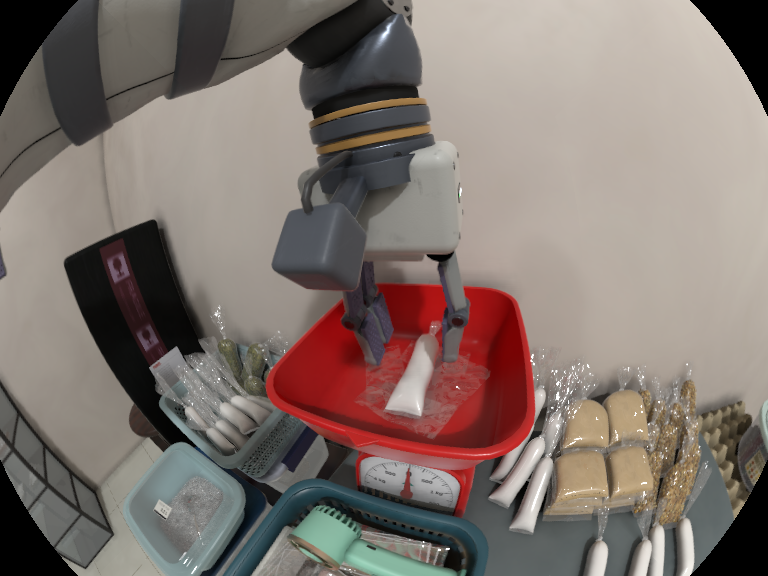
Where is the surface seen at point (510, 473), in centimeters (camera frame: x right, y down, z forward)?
(16.8, 24.6, 24.3)

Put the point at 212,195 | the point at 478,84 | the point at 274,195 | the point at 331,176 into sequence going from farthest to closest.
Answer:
the point at 212,195 → the point at 274,195 → the point at 478,84 → the point at 331,176

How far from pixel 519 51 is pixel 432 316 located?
333 millimetres

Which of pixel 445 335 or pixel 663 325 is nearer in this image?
pixel 445 335

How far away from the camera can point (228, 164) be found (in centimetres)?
34.8

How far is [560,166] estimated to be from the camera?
20.3cm

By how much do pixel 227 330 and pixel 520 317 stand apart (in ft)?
2.140

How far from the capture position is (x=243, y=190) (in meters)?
0.360

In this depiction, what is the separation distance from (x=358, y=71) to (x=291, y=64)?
0.305 meters

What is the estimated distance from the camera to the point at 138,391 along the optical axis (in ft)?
1.362

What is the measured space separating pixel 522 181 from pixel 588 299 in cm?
17.1

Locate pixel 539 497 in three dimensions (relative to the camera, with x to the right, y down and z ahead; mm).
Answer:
(193, 260, 195)

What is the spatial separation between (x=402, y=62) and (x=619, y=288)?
1.116 feet

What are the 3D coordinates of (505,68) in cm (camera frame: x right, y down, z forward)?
(12.9, -23.3, 17.5)

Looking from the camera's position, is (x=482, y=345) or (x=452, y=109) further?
(x=482, y=345)

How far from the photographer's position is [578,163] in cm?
19.2

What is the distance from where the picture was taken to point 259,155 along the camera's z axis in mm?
321

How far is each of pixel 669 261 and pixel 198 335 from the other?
1.135 meters

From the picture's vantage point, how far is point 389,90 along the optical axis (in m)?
0.085

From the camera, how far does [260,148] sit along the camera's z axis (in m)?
0.315

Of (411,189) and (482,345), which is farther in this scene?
(482,345)

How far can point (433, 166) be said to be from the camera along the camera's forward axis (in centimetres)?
9.7

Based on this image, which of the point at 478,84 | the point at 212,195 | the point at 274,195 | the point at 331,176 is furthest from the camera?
the point at 212,195
